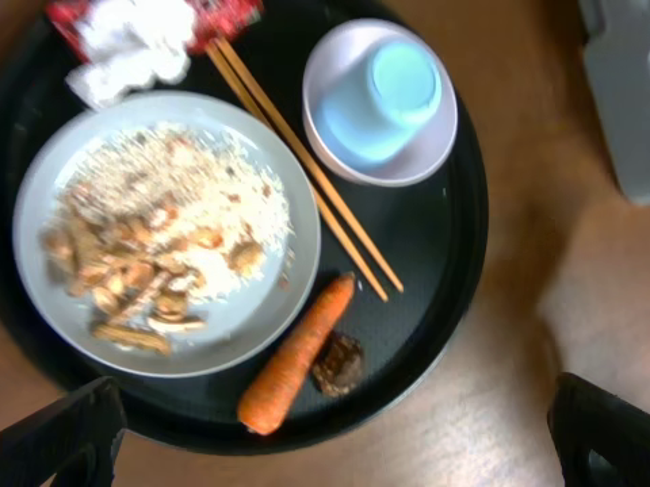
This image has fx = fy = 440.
Q1. How far off is the carrot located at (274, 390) from whoever took this picture (inches)? Answer in JSON.
A1. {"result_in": 11.3}

Q2. I want to know the distance between the gripper fingertips and the black tray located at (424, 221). Measure in inches. Answer in JSON.
A2. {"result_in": 11.5}

Q3. Work out how much the end effector should move sideways and vertically to point at the white tissue. Measure in inches. Answer in JSON. Use signs: + is right and up.
A3. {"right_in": -5.2, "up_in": 2.8}

Q4. How far away is the dish located at (247, 315) from the hand's fingertips (inches)? Answer in JSON.
A4. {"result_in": 9.0}

